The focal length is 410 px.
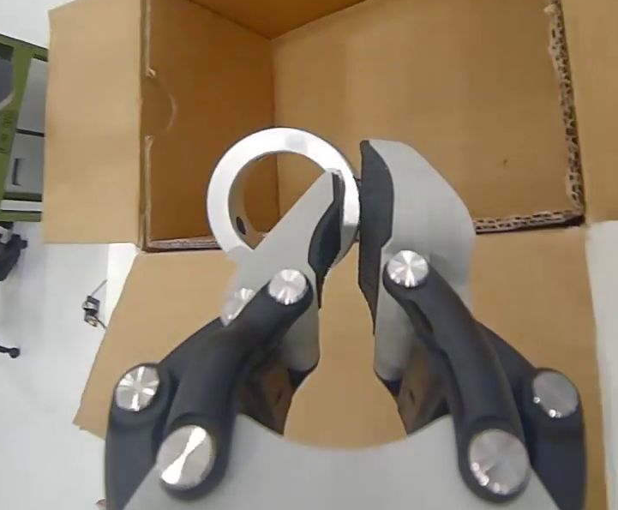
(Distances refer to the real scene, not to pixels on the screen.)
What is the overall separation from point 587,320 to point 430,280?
0.092 metres

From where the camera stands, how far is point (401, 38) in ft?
1.099

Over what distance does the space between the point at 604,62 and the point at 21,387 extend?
2.733 metres

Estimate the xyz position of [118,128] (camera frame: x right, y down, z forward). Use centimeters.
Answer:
(-15.9, -10.5, 33.9)

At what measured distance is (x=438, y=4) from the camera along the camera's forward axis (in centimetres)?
30.9

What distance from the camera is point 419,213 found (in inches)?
3.88

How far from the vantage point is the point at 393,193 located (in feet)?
0.336

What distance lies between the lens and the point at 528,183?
28.7 cm

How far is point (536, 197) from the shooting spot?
0.285 meters

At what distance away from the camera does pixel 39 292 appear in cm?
217.1

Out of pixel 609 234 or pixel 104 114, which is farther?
pixel 104 114

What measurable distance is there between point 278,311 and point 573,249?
0.395 ft

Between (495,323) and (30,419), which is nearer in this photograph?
(495,323)

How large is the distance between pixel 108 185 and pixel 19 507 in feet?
8.600

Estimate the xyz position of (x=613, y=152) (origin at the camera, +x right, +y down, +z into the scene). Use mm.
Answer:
(108, -35, 128)

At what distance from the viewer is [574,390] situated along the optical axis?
0.069 metres

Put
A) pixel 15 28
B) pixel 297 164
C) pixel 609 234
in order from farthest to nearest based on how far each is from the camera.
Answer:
pixel 15 28
pixel 297 164
pixel 609 234
